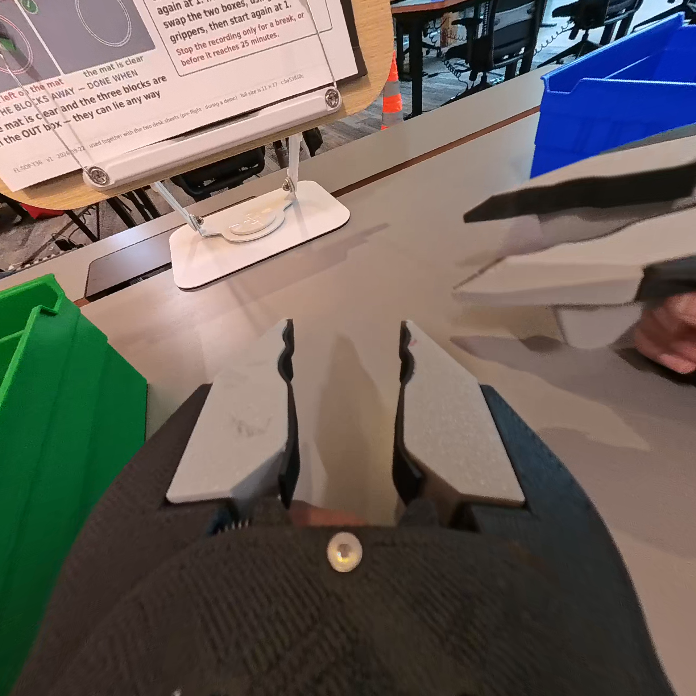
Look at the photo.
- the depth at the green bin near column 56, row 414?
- It's 144 mm away.
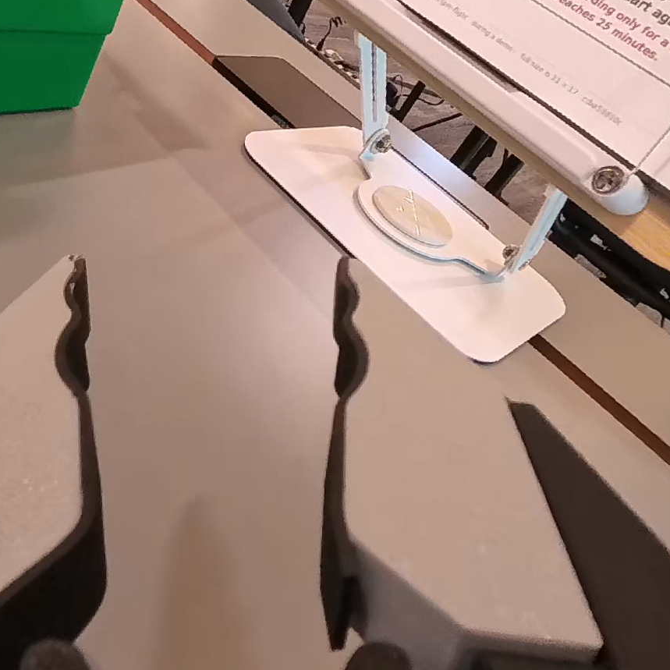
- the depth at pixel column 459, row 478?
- It's 84 mm away.
